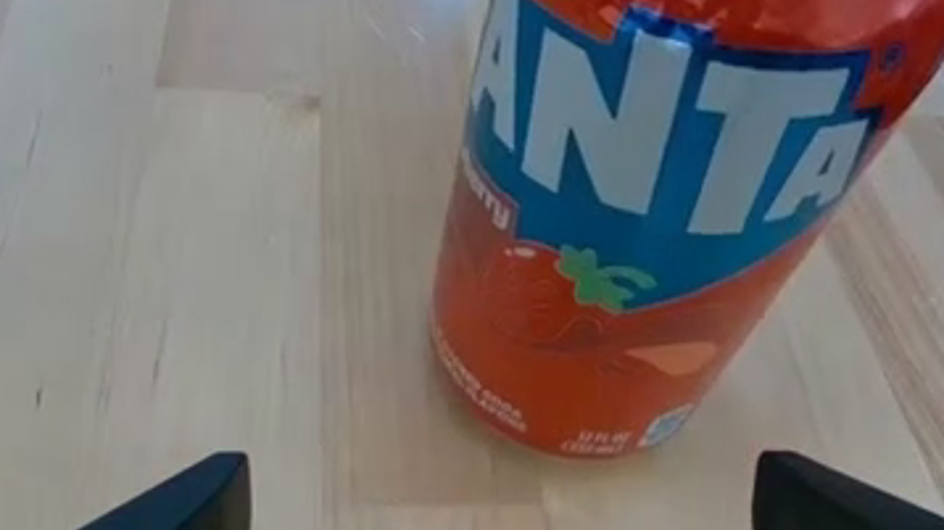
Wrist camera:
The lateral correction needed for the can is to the right.
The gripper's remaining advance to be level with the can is 0.012 m.
